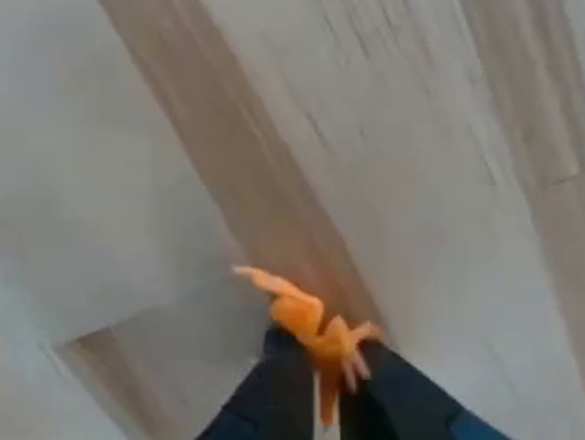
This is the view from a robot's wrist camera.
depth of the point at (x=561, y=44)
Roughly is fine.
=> The distance from the camera to the point at (x=561, y=44) is 7 cm.
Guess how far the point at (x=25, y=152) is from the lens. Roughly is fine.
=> From the lens, the point at (x=25, y=152) is about 8 cm away.
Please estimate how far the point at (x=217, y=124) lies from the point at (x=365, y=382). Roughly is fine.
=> The Euclidean distance from the point at (x=217, y=124) to the point at (x=365, y=382) measures 4 cm.
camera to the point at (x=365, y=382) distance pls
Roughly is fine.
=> The distance from the camera to the point at (x=365, y=382) is 8 cm.
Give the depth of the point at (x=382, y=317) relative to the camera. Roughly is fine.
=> The point at (x=382, y=317) lies at roughly 9 cm from the camera.
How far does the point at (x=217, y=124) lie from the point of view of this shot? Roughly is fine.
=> From the lens, the point at (x=217, y=124) is about 7 cm away.
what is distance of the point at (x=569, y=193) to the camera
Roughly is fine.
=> The depth at the point at (x=569, y=193) is 7 cm.
